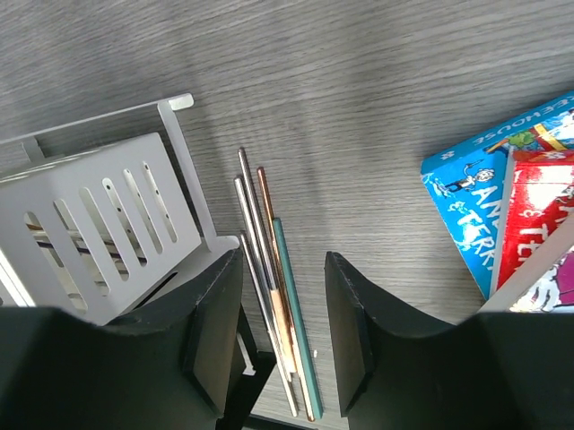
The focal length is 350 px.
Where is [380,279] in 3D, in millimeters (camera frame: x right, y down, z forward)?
(58, 41, 221)

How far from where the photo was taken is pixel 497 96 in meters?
0.156

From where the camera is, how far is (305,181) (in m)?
0.211

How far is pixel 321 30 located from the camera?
0.562 feet

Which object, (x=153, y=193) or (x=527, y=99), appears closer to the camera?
(x=527, y=99)

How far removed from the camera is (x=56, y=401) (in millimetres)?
37

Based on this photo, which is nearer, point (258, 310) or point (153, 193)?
point (153, 193)

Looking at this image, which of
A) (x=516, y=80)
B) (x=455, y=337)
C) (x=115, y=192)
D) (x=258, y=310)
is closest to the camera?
(x=455, y=337)

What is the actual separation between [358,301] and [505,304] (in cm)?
8.8

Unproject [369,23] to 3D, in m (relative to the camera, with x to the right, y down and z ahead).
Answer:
(0.038, -0.089, 0.162)

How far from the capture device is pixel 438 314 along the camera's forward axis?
216 mm

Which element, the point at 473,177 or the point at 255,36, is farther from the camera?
the point at 255,36

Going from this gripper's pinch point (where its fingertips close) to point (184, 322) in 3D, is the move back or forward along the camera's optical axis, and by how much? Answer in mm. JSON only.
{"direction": "back", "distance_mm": 77}

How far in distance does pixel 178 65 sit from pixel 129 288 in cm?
13.1

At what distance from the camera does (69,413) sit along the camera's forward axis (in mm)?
39

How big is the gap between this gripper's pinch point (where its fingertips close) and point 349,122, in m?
0.084

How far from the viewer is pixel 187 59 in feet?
0.674

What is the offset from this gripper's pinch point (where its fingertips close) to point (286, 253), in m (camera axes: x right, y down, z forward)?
(0.002, 0.009, 0.090)

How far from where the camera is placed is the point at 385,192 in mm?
195

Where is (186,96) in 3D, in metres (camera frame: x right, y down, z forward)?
(-0.062, -0.073, 0.215)

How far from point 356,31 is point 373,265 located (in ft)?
0.432

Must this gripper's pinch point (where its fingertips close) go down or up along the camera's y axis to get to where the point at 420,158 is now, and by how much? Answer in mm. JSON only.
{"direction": "up", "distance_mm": 47}

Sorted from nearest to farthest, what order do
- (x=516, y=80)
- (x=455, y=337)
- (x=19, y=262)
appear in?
(x=455, y=337)
(x=19, y=262)
(x=516, y=80)

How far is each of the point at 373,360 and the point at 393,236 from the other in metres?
0.147

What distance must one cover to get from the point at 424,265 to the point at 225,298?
0.452ft

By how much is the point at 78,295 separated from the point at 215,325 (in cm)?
9.6

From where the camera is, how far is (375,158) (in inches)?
7.44
